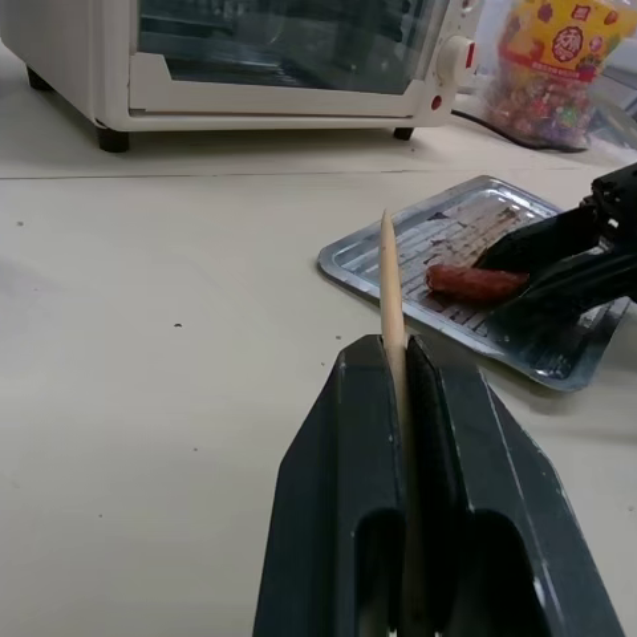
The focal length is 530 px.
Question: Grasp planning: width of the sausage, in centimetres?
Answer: 1.7 cm

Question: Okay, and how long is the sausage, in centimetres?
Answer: 4.6 cm

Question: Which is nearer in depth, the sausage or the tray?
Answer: the sausage

